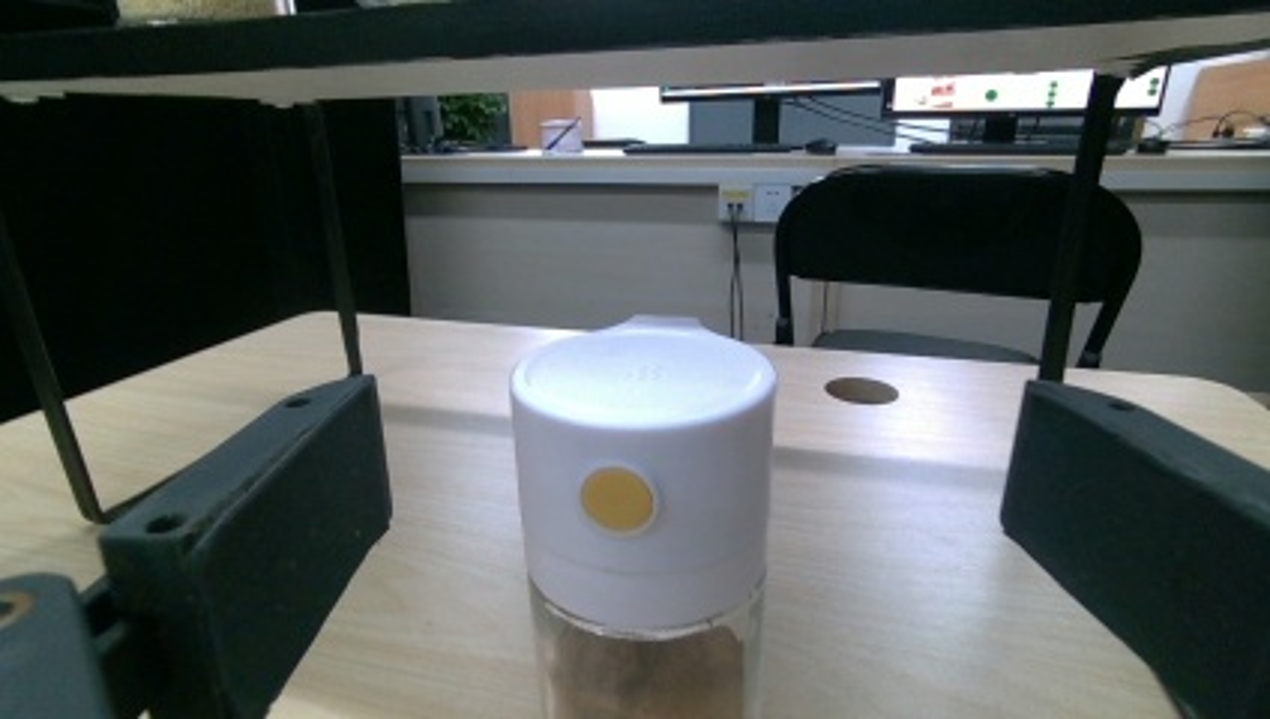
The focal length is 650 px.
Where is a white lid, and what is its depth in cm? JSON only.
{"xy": [645, 507], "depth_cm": 12.5}
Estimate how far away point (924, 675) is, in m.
0.225
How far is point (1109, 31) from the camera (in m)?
0.164
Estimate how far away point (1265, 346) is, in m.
1.327
